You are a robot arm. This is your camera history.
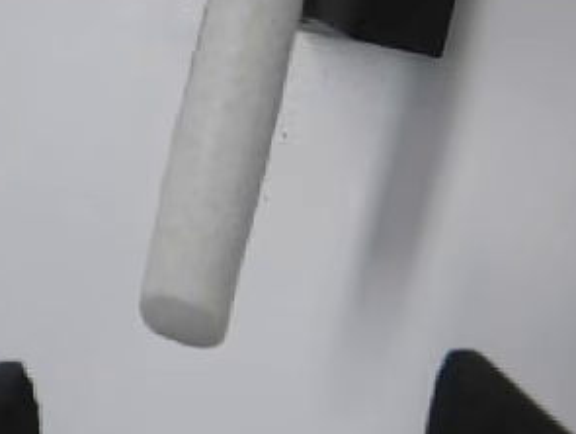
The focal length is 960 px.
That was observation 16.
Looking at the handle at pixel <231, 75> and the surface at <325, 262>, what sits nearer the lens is the handle at pixel <231, 75>.
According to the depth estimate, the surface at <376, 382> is 13.2 inches from the camera.
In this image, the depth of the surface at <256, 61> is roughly 7.1 inches.
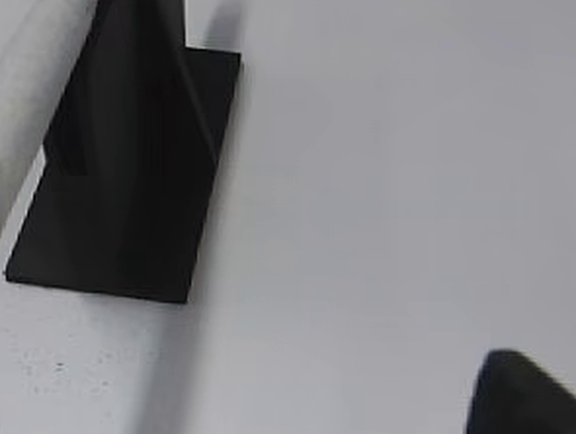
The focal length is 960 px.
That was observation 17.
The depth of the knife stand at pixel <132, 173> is 15.8 inches.
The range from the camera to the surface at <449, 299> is 16.1 inches.
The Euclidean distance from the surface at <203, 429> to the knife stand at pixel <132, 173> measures 4.4 inches.
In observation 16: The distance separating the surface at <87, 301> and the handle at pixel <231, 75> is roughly 7.4 inches.
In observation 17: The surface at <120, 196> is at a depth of 15.3 inches.
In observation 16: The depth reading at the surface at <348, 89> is 12.7 inches.
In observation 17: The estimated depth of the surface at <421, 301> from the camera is 16.1 inches.
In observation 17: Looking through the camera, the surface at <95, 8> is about 12.5 inches away.
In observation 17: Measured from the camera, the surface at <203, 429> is 14.4 inches away.
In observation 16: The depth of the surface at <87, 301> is 13.6 inches.
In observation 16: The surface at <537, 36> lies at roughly 12.3 inches from the camera.
